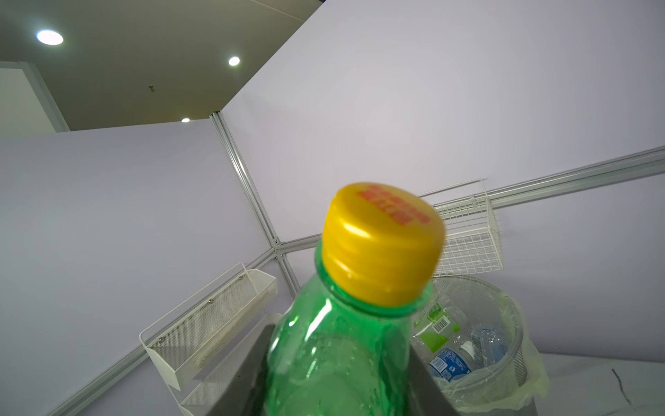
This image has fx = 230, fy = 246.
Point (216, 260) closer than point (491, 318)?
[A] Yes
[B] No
B
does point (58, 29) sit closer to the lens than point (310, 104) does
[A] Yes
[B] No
B
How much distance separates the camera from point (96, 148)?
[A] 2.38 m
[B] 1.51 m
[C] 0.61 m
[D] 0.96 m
C
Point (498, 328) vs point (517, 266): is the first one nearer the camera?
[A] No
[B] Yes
B
